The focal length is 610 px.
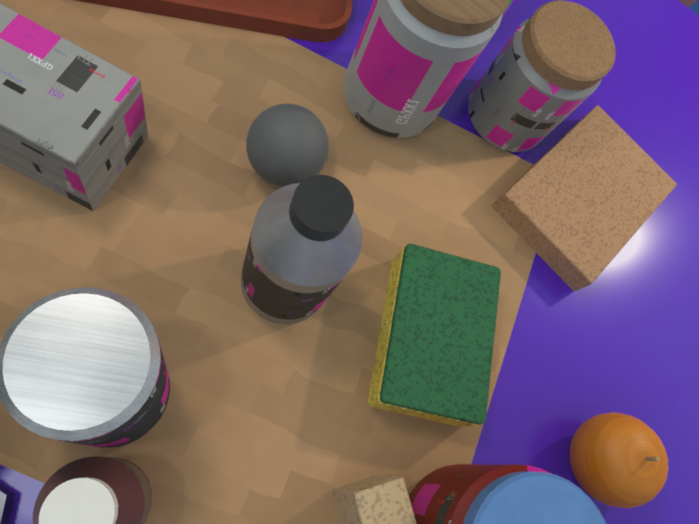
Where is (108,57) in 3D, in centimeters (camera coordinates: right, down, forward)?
(-17.4, -14.8, 43.8)

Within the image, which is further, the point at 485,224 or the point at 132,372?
the point at 485,224

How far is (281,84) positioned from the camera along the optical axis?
465 mm

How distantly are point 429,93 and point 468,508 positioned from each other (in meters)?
0.262

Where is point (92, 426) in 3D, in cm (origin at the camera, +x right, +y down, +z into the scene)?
(-10.6, 6.8, 25.0)

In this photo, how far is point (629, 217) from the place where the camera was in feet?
1.555

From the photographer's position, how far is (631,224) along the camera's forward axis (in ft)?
1.551

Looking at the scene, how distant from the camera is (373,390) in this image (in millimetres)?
395

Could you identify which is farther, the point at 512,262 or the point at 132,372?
the point at 512,262

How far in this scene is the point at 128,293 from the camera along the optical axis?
0.390 metres

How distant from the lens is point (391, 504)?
0.332 metres

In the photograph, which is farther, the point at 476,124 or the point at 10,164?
the point at 476,124

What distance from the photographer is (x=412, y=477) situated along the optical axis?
39.6 centimetres

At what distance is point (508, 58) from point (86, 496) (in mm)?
374

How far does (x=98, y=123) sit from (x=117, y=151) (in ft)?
0.133

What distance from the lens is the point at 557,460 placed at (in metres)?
0.424

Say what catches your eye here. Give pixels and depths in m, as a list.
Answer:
- box (585, 198): 0.470 m
- jar (541, 75): 0.411 m
- sponge (436, 338): 0.393 m
- ball (287, 144): 0.390 m

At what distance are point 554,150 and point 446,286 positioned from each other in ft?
0.519
